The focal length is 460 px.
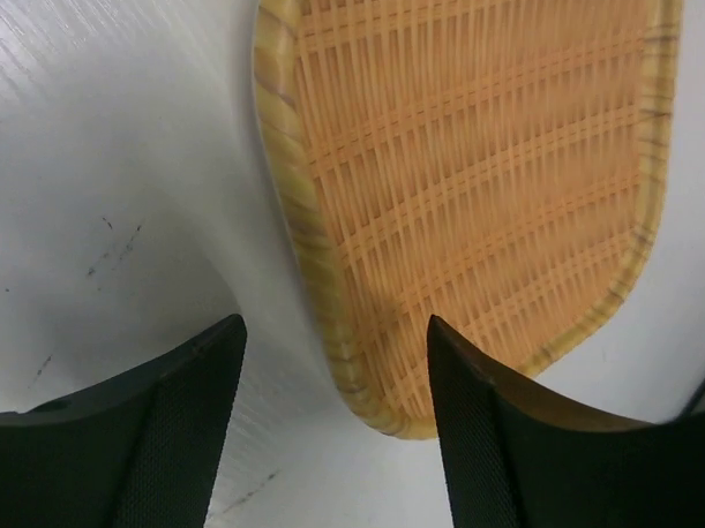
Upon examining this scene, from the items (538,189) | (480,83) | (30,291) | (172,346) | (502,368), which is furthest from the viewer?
(538,189)

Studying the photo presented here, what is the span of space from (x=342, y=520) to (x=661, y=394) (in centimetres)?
30.8

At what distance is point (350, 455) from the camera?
195mm

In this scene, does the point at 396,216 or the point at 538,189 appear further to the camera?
the point at 538,189

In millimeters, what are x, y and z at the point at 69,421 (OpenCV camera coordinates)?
(-40, 22, 62)

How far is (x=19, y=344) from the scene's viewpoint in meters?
0.12

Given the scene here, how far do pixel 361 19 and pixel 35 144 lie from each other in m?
0.09

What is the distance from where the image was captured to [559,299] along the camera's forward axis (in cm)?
21.8

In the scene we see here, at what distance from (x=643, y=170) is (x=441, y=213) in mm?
131

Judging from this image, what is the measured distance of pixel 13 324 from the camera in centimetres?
11.7

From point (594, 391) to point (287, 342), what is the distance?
0.24m

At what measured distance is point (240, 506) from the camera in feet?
0.56

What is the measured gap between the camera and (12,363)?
11.9cm

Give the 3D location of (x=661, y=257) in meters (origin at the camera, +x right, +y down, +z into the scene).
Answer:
(0.210, -0.004, 0.305)

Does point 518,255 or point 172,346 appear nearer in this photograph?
point 172,346

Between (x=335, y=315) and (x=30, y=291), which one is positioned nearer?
(x=30, y=291)

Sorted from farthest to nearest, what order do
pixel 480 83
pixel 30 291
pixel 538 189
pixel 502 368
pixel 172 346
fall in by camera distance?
pixel 538 189, pixel 480 83, pixel 172 346, pixel 30 291, pixel 502 368

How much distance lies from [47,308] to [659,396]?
0.42 m

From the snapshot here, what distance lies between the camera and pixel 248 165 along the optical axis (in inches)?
5.53

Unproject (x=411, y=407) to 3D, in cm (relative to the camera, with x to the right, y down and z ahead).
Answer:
(2.3, 5.6, 17.6)

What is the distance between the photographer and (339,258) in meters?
0.15

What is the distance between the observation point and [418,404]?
17.8 centimetres

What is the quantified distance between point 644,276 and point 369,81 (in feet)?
0.84
